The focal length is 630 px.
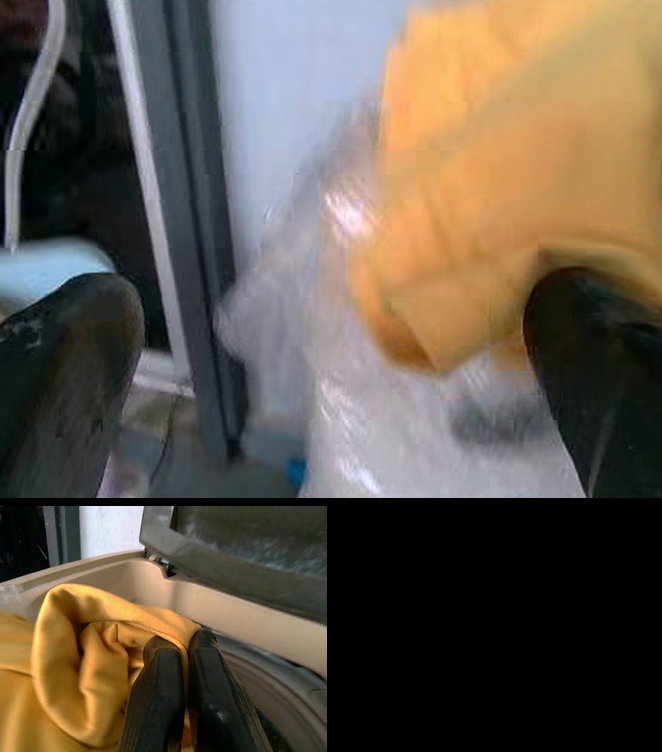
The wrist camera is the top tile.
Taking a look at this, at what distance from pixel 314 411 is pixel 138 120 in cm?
79.6

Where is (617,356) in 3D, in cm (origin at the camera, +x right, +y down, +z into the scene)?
(3.5, 1.3, 7.6)

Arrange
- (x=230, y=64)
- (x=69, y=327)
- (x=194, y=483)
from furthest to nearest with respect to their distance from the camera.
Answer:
1. (x=194, y=483)
2. (x=230, y=64)
3. (x=69, y=327)

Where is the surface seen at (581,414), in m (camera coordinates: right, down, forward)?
(0.034, 0.022, 0.084)

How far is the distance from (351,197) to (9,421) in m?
0.141

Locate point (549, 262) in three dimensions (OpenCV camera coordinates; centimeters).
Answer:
(3.2, 0.2, 9.1)

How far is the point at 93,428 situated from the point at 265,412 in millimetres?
956

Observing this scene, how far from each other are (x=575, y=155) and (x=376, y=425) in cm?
13.3

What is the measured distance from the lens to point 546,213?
0.097 metres

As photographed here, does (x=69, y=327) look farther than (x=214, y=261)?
No

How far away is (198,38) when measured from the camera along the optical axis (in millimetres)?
725

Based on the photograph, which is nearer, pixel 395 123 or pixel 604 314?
pixel 604 314

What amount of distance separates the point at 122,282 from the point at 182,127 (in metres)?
0.713

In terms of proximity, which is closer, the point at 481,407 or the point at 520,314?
the point at 520,314

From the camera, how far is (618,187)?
10.0 cm

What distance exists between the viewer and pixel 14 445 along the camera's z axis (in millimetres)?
58

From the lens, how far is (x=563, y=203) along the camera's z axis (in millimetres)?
97

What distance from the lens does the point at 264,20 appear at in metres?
0.733

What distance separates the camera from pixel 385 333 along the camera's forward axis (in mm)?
101

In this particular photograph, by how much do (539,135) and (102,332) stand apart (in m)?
0.075

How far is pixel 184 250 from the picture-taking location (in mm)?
866

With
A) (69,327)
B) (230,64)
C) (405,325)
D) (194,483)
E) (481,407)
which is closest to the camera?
(69,327)

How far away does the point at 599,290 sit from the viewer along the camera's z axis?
0.087 m
